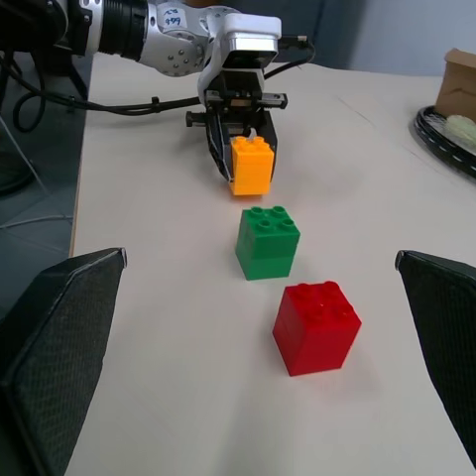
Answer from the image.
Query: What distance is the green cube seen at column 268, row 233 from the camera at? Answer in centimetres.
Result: 23.6 cm
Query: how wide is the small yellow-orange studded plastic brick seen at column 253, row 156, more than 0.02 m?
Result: Yep
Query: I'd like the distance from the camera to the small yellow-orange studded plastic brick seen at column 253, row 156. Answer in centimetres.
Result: 30.1 cm
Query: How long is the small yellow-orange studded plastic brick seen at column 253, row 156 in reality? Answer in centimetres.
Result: 4.5 cm
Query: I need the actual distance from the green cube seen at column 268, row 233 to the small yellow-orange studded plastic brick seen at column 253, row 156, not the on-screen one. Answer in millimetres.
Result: 89 mm
